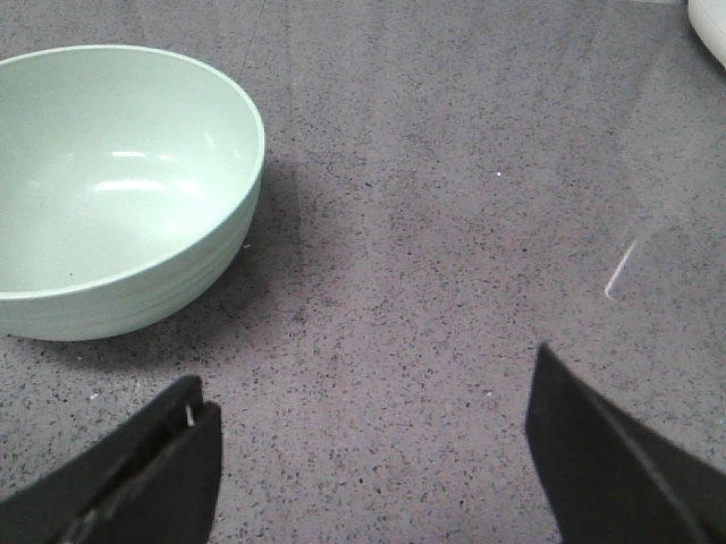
depth to pixel (560, 98): 20.0 in.
estimated depth of pixel (475, 264): 14.8 in.
closer to camera (pixel (145, 448) vs pixel (500, 317)): Pixel (145, 448).
pixel (334, 402) camera depth: 12.1 in.
range to pixel (625, 334): 13.7 in.
estimated 3D distance, pixel (475, 264) to pixel (500, 317): 1.7 in.
